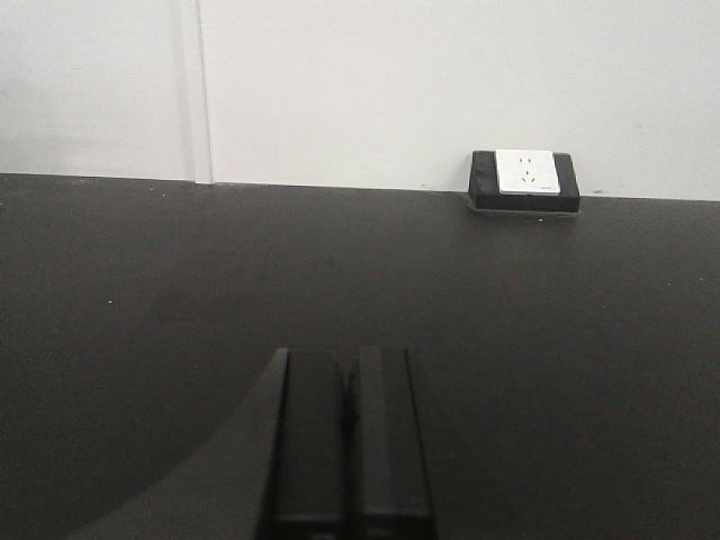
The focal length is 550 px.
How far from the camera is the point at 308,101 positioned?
2.731 ft

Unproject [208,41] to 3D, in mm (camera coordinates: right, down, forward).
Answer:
(-200, -295, 806)

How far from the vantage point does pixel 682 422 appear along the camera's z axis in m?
0.38

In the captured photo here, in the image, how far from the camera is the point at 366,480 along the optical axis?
0.260ft

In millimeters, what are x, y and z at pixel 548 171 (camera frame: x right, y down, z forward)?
(290, -106, 805)

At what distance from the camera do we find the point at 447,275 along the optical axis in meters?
0.59

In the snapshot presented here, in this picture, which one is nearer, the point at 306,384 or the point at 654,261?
the point at 306,384

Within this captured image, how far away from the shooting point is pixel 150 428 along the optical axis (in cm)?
36.1

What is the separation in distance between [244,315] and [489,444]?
0.24 m

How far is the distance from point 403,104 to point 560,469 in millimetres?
601

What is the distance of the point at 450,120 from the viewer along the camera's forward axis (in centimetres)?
83.3

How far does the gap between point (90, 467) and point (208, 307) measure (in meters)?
0.20

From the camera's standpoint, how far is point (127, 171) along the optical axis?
886mm

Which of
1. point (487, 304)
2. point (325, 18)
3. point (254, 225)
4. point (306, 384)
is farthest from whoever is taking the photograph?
point (325, 18)

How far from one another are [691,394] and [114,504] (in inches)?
15.59

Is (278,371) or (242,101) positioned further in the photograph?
(242,101)

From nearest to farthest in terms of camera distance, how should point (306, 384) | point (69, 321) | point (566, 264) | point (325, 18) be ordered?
point (306, 384) < point (69, 321) < point (566, 264) < point (325, 18)

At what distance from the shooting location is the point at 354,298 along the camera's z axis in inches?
21.08

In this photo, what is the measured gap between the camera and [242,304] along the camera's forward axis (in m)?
0.52

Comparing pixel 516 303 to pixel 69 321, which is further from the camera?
pixel 516 303

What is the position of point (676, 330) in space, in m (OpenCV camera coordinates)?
(0.293, 0.076, 0.497)

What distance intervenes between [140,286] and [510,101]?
0.58 metres

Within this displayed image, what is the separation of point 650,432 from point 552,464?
0.267 ft
